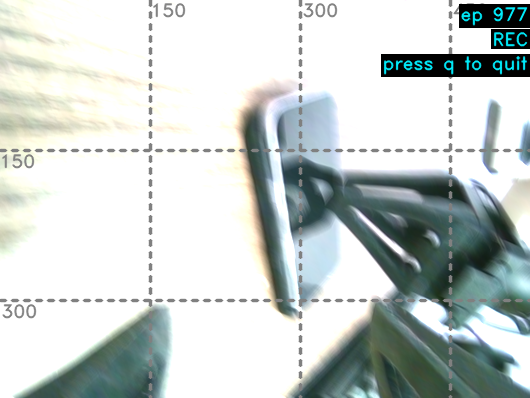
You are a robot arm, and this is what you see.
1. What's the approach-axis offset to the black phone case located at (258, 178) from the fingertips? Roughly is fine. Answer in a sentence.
Depth-wise, along the approach, the black phone case located at (258, 178) lies in front of the fingers by 107 millimeters.
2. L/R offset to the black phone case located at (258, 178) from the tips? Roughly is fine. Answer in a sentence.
For the fingers to line up with the black phone case located at (258, 178), the hand should shift 6 millimeters left.
